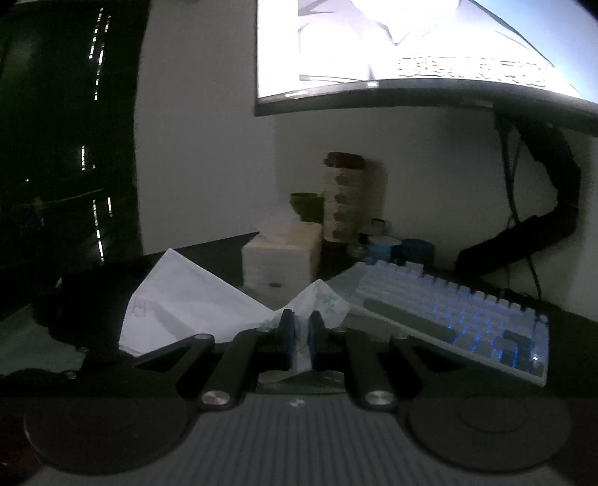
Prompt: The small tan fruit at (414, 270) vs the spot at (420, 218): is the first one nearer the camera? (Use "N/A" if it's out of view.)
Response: N/A

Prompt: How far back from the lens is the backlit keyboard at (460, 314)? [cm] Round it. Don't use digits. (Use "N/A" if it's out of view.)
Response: twenty-eight centimetres

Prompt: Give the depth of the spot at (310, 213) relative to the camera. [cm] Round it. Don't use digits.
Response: sixty-one centimetres

